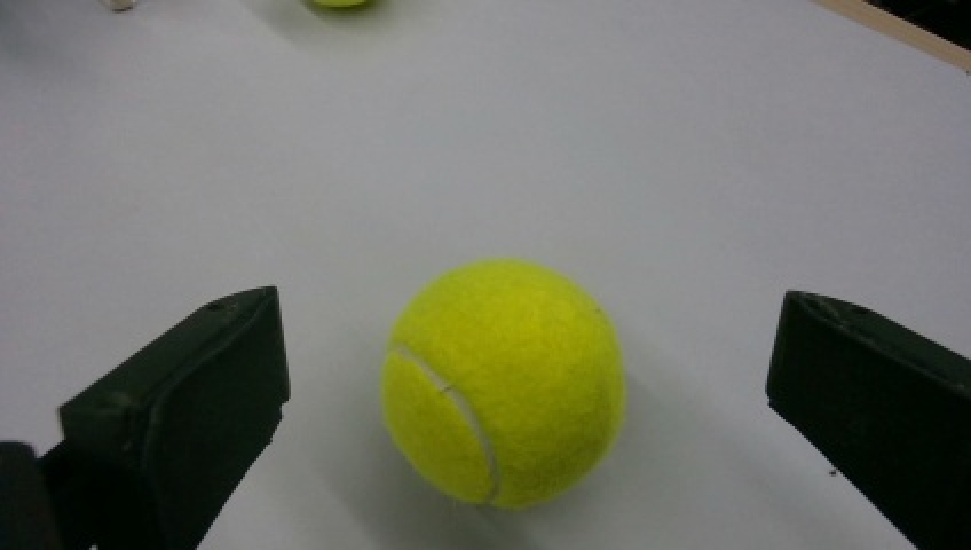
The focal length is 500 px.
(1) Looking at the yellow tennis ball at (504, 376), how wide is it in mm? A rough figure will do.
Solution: 60
